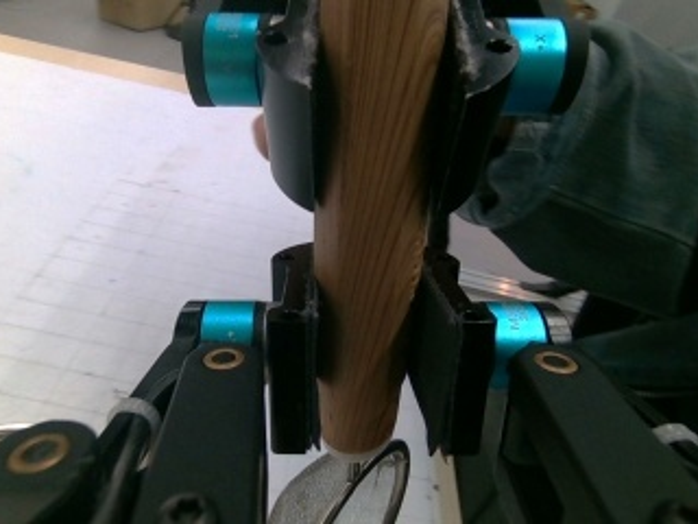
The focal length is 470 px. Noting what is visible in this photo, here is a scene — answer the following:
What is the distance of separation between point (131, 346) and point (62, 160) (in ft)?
0.669

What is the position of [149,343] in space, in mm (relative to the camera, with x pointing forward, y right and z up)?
(253, -110, -45)

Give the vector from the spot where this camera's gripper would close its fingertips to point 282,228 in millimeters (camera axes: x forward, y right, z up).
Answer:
(253, -54, 32)

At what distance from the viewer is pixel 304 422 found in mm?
79

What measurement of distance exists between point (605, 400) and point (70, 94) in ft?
1.734

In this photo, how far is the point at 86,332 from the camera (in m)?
0.247

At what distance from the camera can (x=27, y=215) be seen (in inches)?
12.00

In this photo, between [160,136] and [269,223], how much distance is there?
0.158 meters

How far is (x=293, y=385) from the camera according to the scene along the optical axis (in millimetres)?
77

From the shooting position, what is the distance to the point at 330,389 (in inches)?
3.80

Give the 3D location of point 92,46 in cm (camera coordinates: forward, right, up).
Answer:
(215.1, -122.5, 102.9)

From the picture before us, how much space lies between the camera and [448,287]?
88 mm

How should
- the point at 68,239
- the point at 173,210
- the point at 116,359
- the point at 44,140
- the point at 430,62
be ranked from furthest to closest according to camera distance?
the point at 44,140 > the point at 173,210 > the point at 68,239 > the point at 116,359 > the point at 430,62

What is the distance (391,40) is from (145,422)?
0.065m

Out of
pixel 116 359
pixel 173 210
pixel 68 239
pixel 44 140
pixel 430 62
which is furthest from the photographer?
pixel 44 140

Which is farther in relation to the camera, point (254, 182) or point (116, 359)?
point (254, 182)

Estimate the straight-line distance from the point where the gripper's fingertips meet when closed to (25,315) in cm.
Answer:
22.5

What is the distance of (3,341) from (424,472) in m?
0.226

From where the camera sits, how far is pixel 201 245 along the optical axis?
1.071ft

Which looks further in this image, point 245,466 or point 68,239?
point 68,239

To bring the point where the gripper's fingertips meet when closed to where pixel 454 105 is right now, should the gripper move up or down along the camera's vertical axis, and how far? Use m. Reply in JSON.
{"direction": "up", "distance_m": 0.030}

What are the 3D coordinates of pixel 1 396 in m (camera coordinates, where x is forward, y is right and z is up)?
(0.209, -0.164, -0.063)

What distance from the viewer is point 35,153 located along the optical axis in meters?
0.360

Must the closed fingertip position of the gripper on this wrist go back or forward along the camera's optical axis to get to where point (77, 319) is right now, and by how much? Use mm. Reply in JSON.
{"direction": "forward", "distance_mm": 139}

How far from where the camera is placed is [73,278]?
0.898ft

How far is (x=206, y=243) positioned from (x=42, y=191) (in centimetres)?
12.9

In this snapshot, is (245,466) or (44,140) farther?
(44,140)
